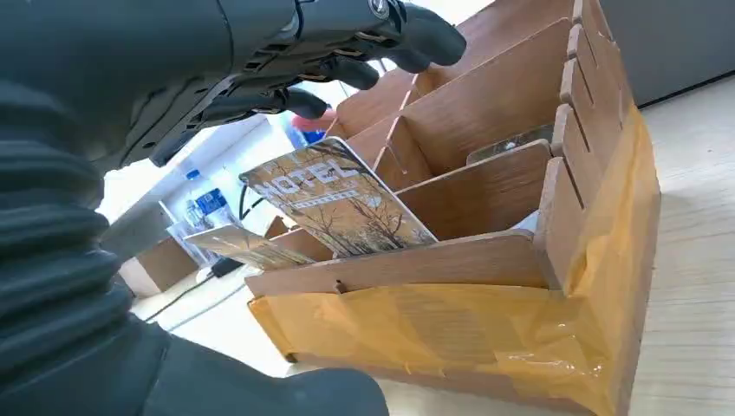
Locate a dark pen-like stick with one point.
No dark pen-like stick in view, so I can't say.
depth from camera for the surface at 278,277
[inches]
around 8.5 inches
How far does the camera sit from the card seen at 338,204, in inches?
around 5.4 inches
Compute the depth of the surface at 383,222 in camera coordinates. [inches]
around 5.4 inches
